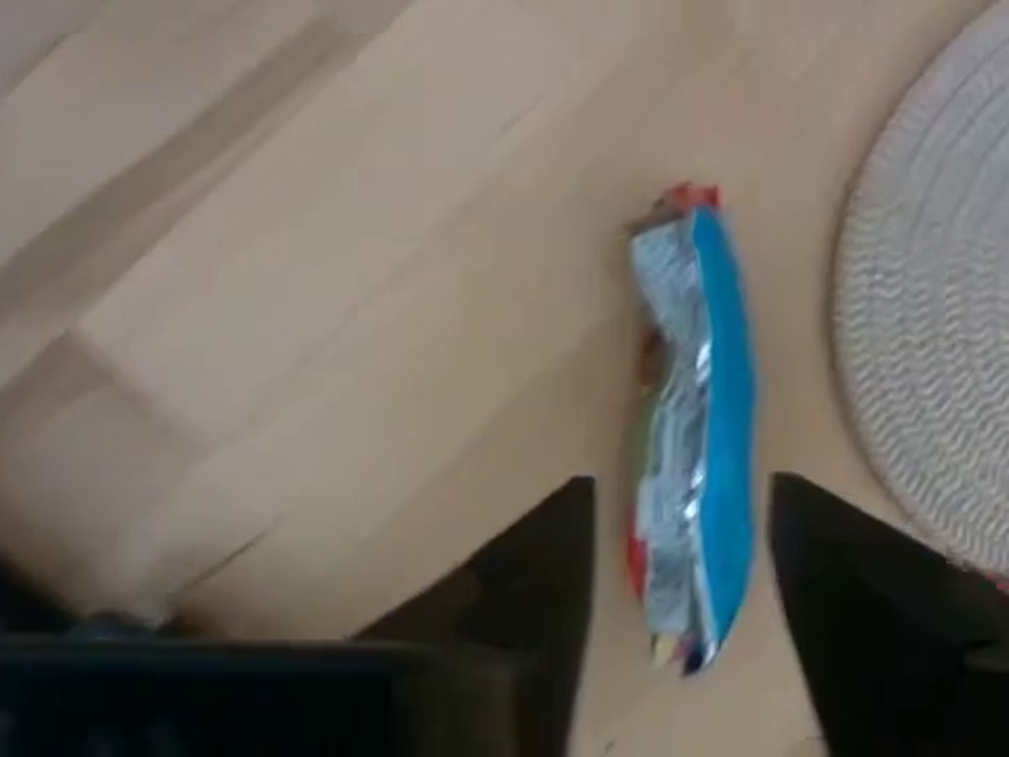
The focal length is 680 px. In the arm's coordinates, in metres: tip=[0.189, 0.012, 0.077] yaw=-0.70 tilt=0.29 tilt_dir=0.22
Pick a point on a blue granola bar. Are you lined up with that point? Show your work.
Blue granola bar: at (688, 430)
Spot straight below the gripper: (575, 407)
Gap right in the image: about 0.027 m
Gap up in the image: about -0.003 m
Image right, in the arm's axes = (cos(yaw), sin(yaw)) = (cos(-0.70), sin(-0.70)) = (0.765, -0.644)
Image up, in the arm's axes = (-sin(yaw), cos(yaw)) = (0.644, 0.765)
Move = gap right * image right + gap up * image up = 0.027 * (0.765, -0.644) + (-0.003) * (0.644, 0.765) = (0.019, -0.020) m
Target = tip + move = (0.189, 0.012) + (0.019, -0.020) = (0.208, -0.008) m
Distance to move = sqrt(0.019^2 + (-0.020)^2) = 0.028 m
Lined up (within 0.02 m)? 0.028 >= 0.02, so no
